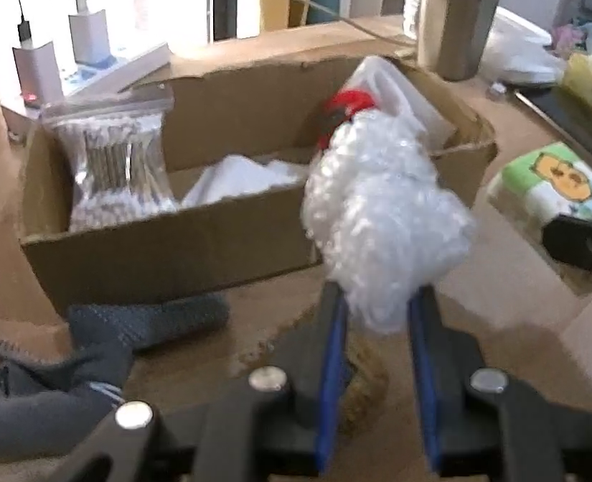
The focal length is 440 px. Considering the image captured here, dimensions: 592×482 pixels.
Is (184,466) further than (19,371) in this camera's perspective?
No

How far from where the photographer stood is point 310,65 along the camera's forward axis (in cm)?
29.1

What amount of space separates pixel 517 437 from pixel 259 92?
0.275 metres

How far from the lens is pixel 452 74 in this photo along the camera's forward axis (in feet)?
1.377

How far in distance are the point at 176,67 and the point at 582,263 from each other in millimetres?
431

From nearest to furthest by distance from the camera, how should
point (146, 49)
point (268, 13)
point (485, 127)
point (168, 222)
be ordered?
point (168, 222) → point (485, 127) → point (146, 49) → point (268, 13)

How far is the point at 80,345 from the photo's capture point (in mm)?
186

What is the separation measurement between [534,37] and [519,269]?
0.394 meters

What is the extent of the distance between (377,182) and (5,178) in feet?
1.070

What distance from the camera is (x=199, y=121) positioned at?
0.289 m

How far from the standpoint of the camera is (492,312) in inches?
8.97

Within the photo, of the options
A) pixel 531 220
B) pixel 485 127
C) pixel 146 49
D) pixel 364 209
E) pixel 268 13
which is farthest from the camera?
pixel 268 13

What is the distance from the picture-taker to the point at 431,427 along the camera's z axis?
0.071 meters

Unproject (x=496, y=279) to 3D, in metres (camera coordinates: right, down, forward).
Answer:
(0.119, 0.025, 0.244)

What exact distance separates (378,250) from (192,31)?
1489mm

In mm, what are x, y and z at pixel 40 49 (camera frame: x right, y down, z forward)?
(-218, -145, 292)

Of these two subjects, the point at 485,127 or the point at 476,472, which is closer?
the point at 476,472

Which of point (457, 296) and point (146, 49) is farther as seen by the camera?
point (146, 49)

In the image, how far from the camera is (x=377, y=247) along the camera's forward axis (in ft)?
0.336

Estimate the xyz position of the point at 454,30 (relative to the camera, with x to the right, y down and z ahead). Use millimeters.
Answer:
(154, -210, 383)

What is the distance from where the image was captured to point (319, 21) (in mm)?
1108

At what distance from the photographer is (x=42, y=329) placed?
0.705 feet

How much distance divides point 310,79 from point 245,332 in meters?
0.180
